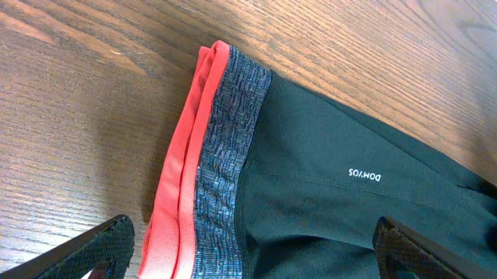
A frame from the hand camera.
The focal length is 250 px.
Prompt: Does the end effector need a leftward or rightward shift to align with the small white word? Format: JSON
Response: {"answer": "right"}

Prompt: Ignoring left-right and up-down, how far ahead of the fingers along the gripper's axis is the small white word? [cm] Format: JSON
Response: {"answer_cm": 13.9}

